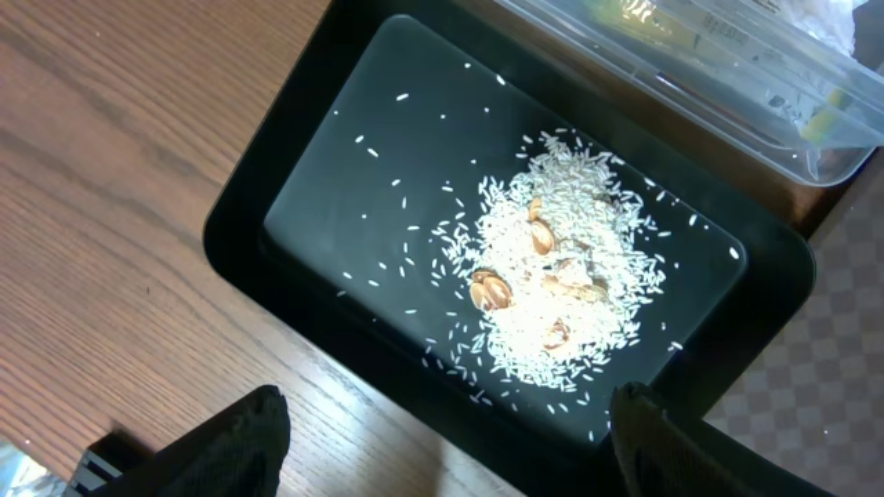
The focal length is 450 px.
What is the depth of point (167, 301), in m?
0.301
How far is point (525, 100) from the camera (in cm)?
25.3
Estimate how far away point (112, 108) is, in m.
0.290
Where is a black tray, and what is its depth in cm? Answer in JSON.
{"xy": [290, 235], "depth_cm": 28.1}
